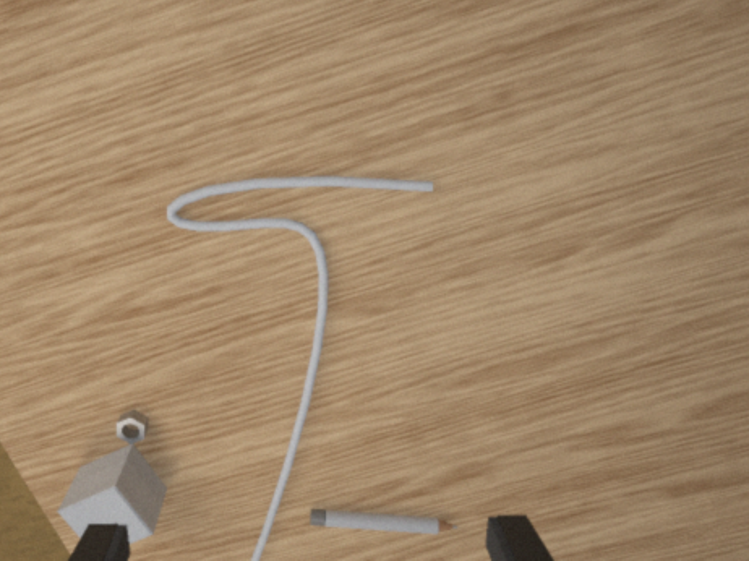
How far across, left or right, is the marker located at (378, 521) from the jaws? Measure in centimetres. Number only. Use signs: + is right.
+5.6

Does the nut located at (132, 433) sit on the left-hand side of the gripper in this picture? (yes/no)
Yes

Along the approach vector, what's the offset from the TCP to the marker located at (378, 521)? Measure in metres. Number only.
0.242

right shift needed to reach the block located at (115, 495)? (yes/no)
No

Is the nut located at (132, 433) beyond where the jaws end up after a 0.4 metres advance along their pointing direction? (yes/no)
No

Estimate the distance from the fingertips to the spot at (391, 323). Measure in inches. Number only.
10.0

